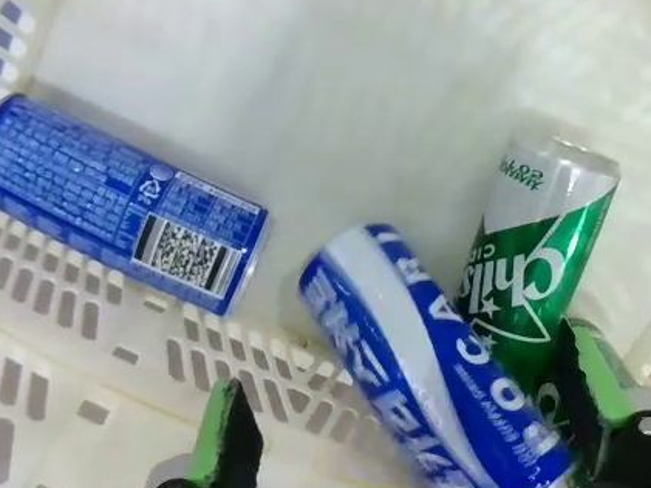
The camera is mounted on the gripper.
Can you tell if pixel (410,368) is more than 90 millimetres away from the camera? (yes/no) yes
How far is the basket floor located at (340,34) from where the picture was taken in mm? 233
How far is the green can located at (538,260) from pixel (449,434) in mm? 78
I'm wondering how far pixel (586,406) is from the basket floor located at (340,34). Measure in mm. 184
